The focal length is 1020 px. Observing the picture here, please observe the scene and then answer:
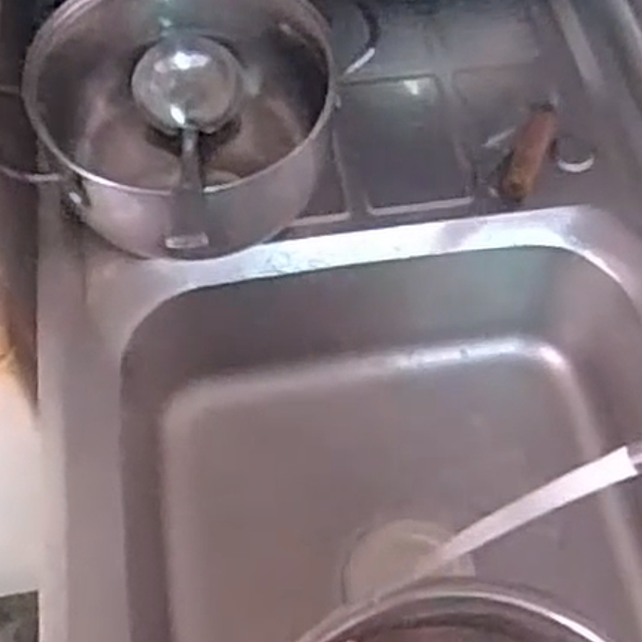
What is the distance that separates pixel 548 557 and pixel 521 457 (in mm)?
93

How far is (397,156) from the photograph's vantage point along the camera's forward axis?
2.860 ft

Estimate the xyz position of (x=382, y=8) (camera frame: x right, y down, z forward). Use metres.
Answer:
(0.058, -0.295, 0.945)

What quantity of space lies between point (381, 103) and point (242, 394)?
282mm

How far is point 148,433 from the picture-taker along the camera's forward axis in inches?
32.05

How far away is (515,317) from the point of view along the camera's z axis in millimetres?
903

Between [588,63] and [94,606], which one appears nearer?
[94,606]

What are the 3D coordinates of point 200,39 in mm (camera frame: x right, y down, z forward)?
(-99, -232, 828)

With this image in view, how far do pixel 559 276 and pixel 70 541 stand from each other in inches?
17.42

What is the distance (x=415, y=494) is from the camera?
0.899 metres

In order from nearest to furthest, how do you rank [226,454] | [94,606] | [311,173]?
[94,606]
[311,173]
[226,454]

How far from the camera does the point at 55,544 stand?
0.663 metres

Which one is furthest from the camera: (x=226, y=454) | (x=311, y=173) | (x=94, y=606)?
(x=226, y=454)

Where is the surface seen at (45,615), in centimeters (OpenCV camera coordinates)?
(-17.0, 18.2, 64.4)

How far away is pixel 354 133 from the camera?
2.863ft

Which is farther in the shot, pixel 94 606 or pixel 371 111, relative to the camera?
pixel 371 111

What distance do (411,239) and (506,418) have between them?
19.7 centimetres

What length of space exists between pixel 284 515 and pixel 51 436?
0.242m

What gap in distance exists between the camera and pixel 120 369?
2.478 ft

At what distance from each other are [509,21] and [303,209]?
1.044 ft

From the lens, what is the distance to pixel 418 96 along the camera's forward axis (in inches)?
34.70

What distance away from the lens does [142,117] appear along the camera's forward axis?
86.3cm

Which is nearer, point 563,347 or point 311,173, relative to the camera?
point 311,173
